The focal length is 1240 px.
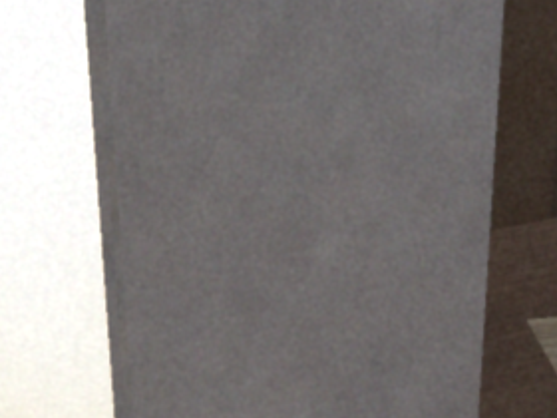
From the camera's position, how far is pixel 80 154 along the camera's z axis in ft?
1.247

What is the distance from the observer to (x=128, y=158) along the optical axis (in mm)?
384

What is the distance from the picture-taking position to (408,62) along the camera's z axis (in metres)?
0.505

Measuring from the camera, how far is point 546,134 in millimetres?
1344

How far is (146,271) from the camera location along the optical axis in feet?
1.330

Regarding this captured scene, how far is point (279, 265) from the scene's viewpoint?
46.7 centimetres

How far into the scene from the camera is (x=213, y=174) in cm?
42.0
